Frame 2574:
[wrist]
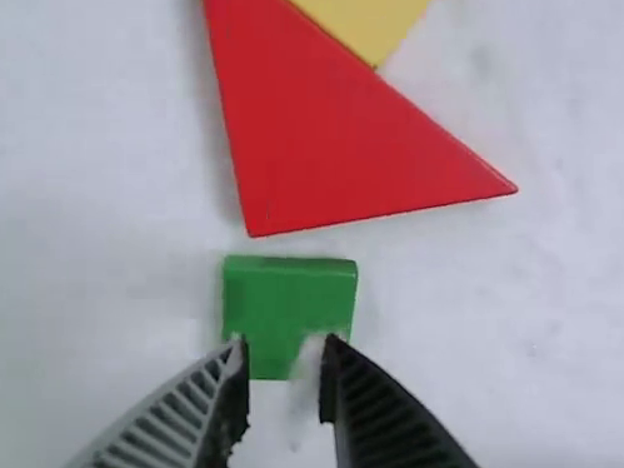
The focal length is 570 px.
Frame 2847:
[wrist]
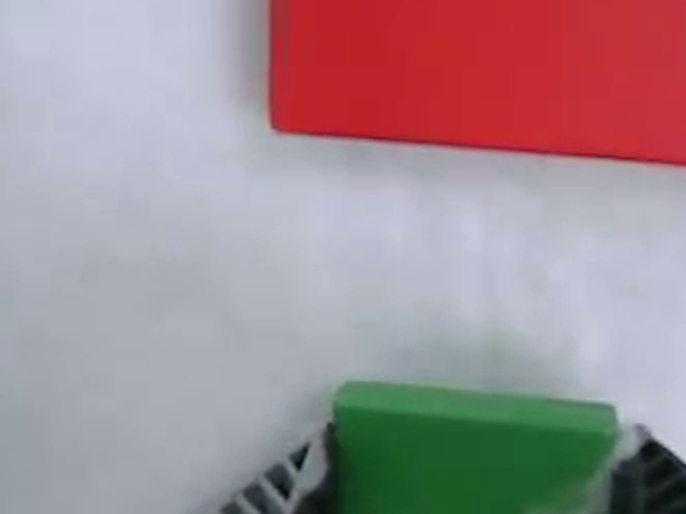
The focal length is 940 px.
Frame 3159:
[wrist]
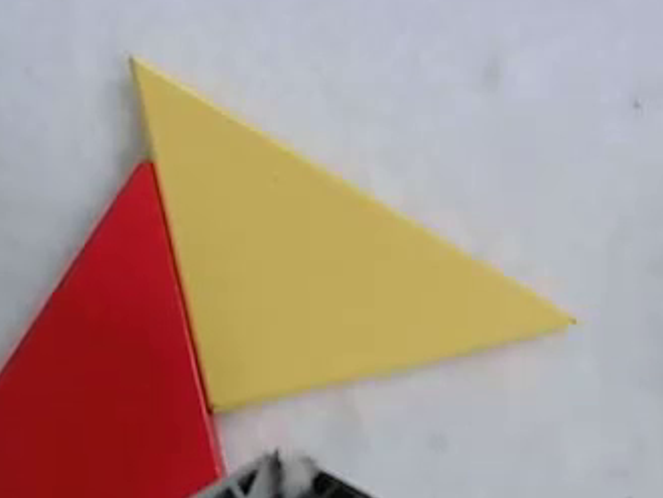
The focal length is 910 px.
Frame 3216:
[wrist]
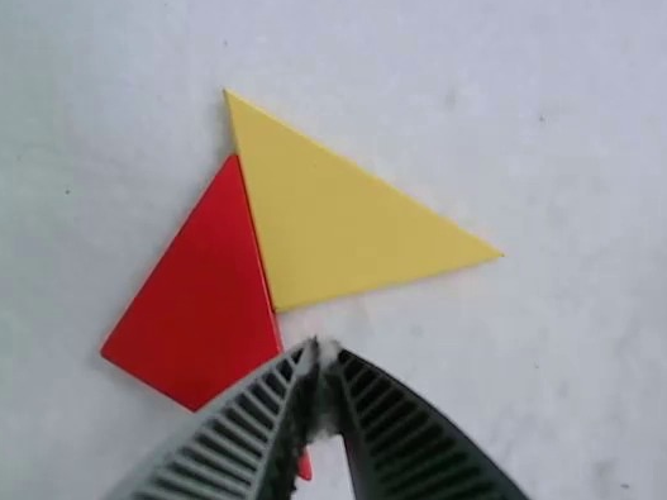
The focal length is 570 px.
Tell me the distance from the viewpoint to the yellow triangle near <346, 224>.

about 156 mm

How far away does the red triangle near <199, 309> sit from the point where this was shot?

about 159 mm

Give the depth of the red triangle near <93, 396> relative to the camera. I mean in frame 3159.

about 152 mm

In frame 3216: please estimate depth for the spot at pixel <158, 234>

about 162 mm

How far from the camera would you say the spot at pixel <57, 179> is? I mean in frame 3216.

about 165 mm

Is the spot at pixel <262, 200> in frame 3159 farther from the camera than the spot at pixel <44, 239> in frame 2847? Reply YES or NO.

YES

